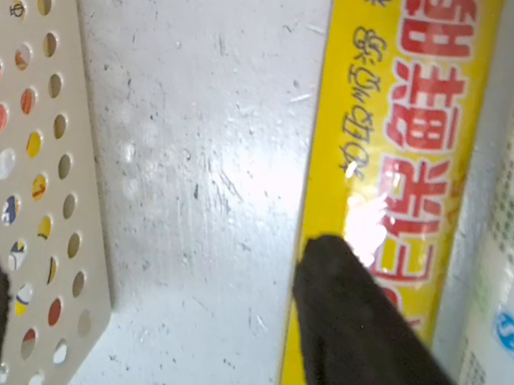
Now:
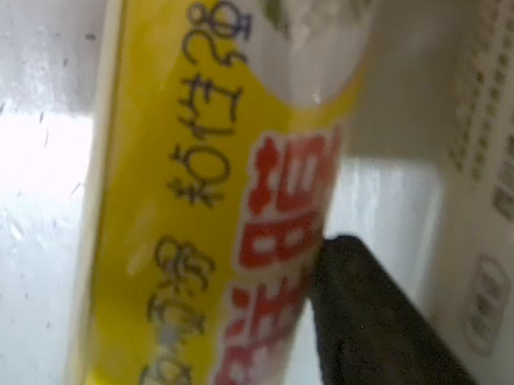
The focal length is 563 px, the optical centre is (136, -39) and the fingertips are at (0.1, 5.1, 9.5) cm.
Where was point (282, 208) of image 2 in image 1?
[428, 14]
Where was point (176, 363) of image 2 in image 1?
[363, 110]
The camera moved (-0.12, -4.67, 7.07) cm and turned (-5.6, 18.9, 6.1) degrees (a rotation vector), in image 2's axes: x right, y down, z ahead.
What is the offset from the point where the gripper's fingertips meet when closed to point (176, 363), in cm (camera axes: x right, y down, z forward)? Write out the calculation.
Match in image 1: (363, 110)
Lens distortion: small
Corrected for the turn = (363, 110) rotated by (5.6, -18.9, -6.1) degrees = (174, 30)
Shift in y = 30 - 363 = -333 px
Pixels from centre = 30 - (-39) = 69 px
Depth = (focal length × move down - pixels from centre × move ahead) / shift = (563 × (-4.67) - 69 × 7.07) / (-333) = (-2629.21 - 487.83) / (-333) = -3117.04 / (-333) = 9.4 cm
Right of the camera ≈ 0.7 cm
Down from the camera ≈ 6.3 cm
Offset = (right, down, depth) - fingertips = (0.7, 6.3, 9.4) - (0.1, 5.1, 9.5) = (0.6, 1.2, -0.1) cm
Between the fingers? maybe
